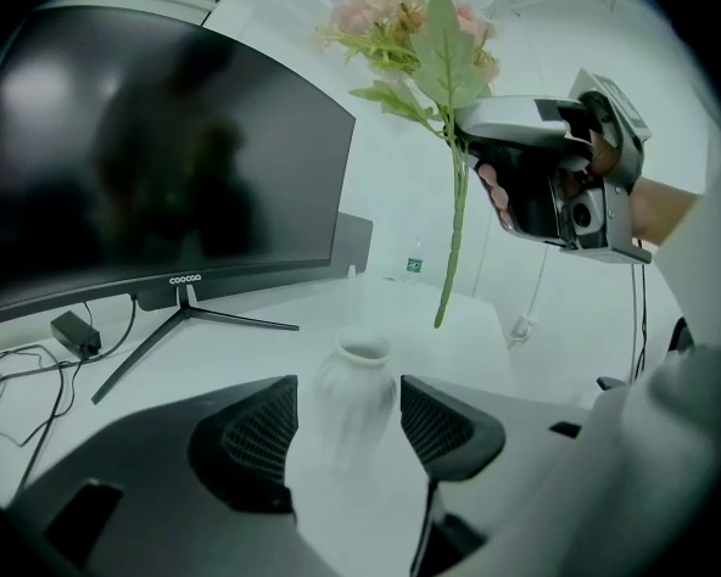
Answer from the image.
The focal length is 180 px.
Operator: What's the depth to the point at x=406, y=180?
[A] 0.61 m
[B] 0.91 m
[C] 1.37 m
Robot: B
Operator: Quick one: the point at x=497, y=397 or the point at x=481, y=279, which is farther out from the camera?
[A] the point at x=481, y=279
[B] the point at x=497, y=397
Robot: A
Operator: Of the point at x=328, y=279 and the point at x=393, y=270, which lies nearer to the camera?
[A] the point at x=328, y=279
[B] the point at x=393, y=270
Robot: A
